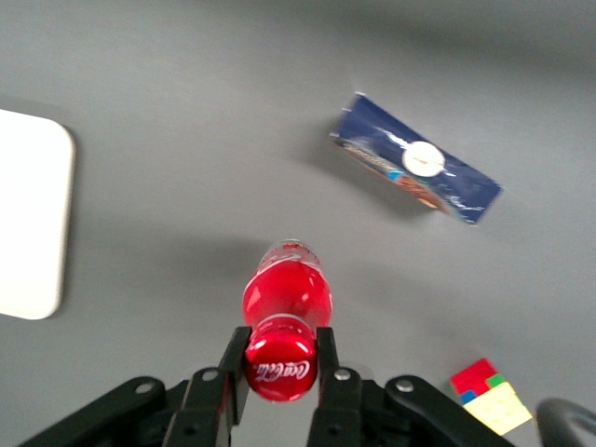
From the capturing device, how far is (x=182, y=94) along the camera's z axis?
43.2 centimetres

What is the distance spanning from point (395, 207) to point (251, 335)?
33.0cm

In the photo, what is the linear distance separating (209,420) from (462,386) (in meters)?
0.444

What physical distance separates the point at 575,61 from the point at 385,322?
0.378 metres

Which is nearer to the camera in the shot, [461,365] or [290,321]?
[290,321]

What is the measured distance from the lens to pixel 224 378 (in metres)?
0.113

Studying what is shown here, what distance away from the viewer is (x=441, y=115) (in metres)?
0.421

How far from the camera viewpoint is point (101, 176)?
0.452 metres

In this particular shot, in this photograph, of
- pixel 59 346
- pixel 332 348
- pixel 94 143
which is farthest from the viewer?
pixel 59 346

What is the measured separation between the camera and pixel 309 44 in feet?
1.367

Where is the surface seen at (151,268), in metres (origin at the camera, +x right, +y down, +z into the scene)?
(-0.197, 0.058, 0.467)

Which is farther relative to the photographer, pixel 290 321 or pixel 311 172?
pixel 311 172

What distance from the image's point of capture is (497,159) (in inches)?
16.75

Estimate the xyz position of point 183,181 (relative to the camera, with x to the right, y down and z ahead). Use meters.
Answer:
(-0.148, -0.054, 0.448)

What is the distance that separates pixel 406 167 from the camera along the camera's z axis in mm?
314

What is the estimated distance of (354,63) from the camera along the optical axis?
16.43 inches

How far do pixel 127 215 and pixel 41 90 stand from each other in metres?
0.184

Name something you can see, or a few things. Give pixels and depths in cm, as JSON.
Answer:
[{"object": "red cap", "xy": [278, 370], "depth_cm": 13.4}]
